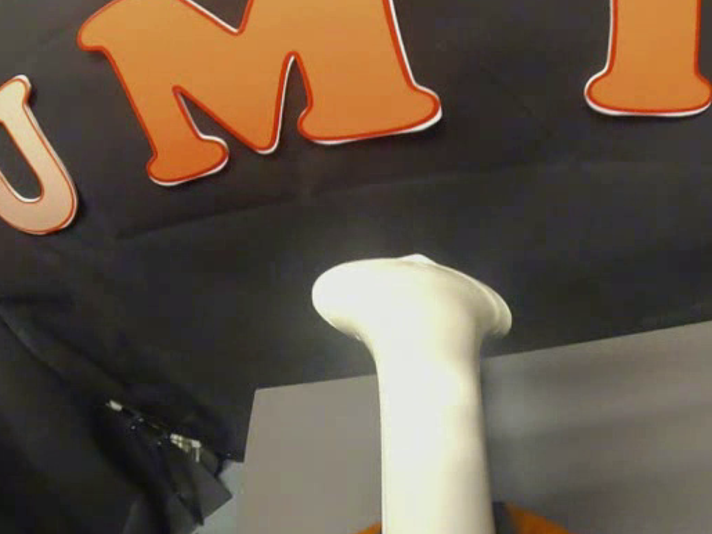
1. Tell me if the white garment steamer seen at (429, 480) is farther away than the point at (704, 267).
Nope.
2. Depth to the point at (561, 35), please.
~36.5 centimetres.
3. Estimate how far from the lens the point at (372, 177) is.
~52.7 centimetres.
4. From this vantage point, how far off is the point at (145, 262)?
~68.6 centimetres.
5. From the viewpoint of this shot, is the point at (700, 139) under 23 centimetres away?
Nope.
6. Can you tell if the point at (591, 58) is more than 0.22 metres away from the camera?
Yep.
